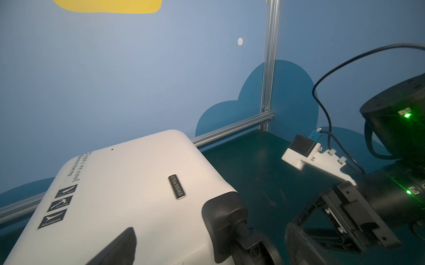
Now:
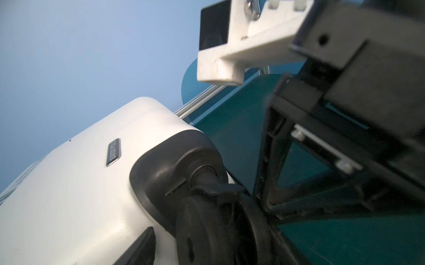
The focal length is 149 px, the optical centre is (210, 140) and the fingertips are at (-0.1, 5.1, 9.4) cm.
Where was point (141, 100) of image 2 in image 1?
[176, 134]
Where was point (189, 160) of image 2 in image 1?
[234, 214]
